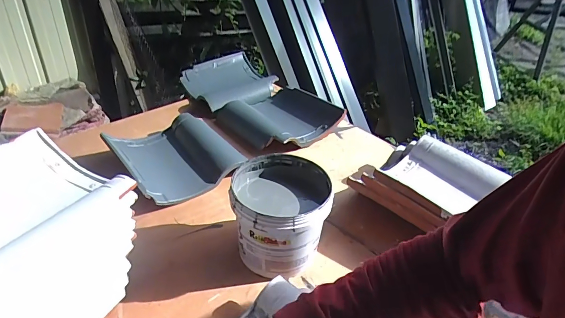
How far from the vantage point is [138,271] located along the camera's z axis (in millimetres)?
735

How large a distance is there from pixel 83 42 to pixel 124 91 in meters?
0.313

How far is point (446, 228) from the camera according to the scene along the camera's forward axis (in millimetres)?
384

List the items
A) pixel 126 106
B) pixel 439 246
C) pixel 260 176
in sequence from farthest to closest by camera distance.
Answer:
pixel 126 106 > pixel 260 176 > pixel 439 246

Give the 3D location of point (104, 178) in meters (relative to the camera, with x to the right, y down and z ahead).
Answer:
(-0.343, 0.038, 0.662)

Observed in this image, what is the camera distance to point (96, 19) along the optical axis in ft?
5.667

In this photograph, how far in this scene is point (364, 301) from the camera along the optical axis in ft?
1.259

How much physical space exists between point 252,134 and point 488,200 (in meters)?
0.803

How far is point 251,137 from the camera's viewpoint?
3.575ft

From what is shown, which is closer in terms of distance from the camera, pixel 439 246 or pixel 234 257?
pixel 439 246

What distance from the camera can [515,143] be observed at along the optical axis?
8.134ft

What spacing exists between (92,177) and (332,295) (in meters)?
0.526

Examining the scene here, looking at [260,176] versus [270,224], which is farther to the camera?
[260,176]

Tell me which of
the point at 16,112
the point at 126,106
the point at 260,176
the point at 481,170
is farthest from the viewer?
the point at 126,106

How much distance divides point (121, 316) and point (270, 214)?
0.326m

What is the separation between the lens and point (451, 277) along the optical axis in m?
0.394

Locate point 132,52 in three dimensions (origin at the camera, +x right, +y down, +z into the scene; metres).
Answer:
(-0.818, -0.583, 1.883)

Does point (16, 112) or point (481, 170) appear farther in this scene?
point (16, 112)

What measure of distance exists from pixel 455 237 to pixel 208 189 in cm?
68.2

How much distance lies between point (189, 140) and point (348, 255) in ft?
1.838

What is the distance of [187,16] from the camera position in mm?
2203

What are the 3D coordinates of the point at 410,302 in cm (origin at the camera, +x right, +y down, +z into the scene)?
(14.6, 16.4, 39.4)

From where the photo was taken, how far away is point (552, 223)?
0.877 feet
